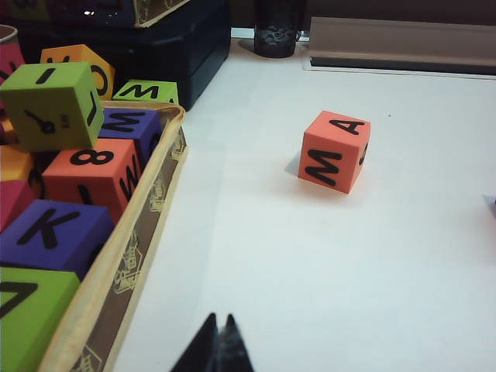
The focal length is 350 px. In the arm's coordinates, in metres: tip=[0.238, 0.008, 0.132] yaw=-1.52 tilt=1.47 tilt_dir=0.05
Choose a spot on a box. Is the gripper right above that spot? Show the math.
Box: at (140, 233)
Where the gripper would land: below the picture
Offset right in the picture ≈ -0.070 m
Offset up in the picture ≈ 0.123 m
Picture right, in the arm's axes = (cos(yaw), sin(yaw)) = (cos(-1.52), sin(-1.52)) = (0.051, -0.999)
Picture up, in the arm's axes = (-sin(yaw), cos(yaw)) = (0.999, 0.051)
Move = offset right · picture right + offset up · picture up = -0.070 · (0.051, -0.999) + 0.123 · (0.999, 0.051) = (0.119, 0.076) m
Target = tip + move = (0.238, 0.008) + (0.119, 0.076) = (0.357, 0.084) m
Distance to move = √(0.119² + 0.076²) = 0.141 m
Lined up (within 0.02 m)? 0.141 ≥ 0.02, so no
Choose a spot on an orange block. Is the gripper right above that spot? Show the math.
Orange block: at (335, 151)
Where the gripper would land: below the picture
Offset right in the picture ≈ 0.077 m
Offset up in the picture ≈ 0.212 m
Picture right, in the arm's axes = (cos(yaw), sin(yaw)) = (cos(-1.52), sin(-1.52)) = (0.051, -0.999)
Picture up, in the arm's axes = (-sin(yaw), cos(yaw)) = (0.999, 0.051)
Move = offset right · picture right + offset up · picture up = 0.077 · (0.051, -0.999) + 0.212 · (0.999, 0.051) = (0.216, -0.066) m
Target = tip + move = (0.238, 0.008) + (0.216, -0.066) = (0.454, -0.058) m
Distance to move = √(0.216² + (-0.066)²) = 0.226 m
Lined up (within 0.02 m)? 0.226 ≥ 0.02, so no
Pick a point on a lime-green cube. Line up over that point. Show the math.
Lime-green cube: at (53, 105)
Where the gripper would land: below the picture
Offset right in the picture ≈ -0.135 m
Offset up in the picture ≈ 0.182 m
Picture right, in the arm's axes = (cos(yaw), sin(yaw)) = (cos(-1.52), sin(-1.52)) = (0.051, -0.999)
Picture up, in the arm's axes = (-sin(yaw), cos(yaw)) = (0.999, 0.051)
Move = offset right · picture right + offset up · picture up = -0.135 · (0.051, -0.999) + 0.182 · (0.999, 0.051) = (0.175, 0.144) m
Target = tip + move = (0.238, 0.008) + (0.175, 0.144) = (0.413, 0.152) m
Distance to move = √(0.175² + 0.144²) = 0.227 m
Lined up before the move (within 0.02 m)? 0.227 ≥ 0.02, so no
